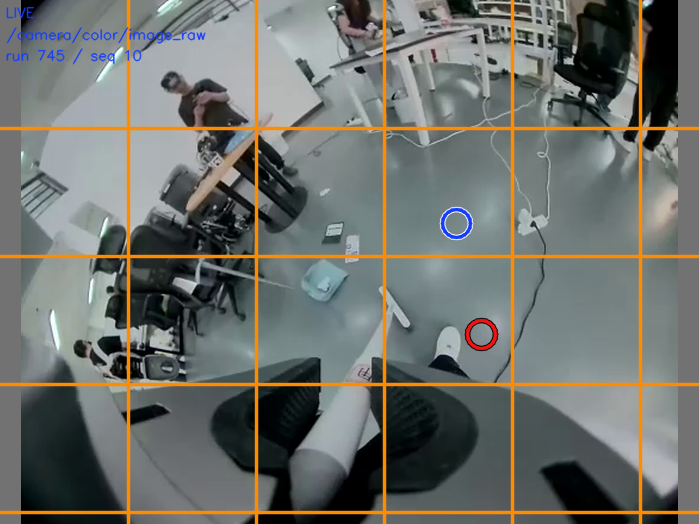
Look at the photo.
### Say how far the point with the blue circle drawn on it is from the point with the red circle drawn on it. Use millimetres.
619 mm.

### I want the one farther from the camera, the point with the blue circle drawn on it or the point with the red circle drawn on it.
The point with the blue circle drawn on it.

